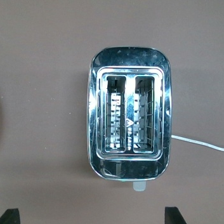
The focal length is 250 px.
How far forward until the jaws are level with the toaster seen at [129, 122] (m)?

0.289 m

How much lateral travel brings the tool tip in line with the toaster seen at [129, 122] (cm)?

Right: 5.1 cm

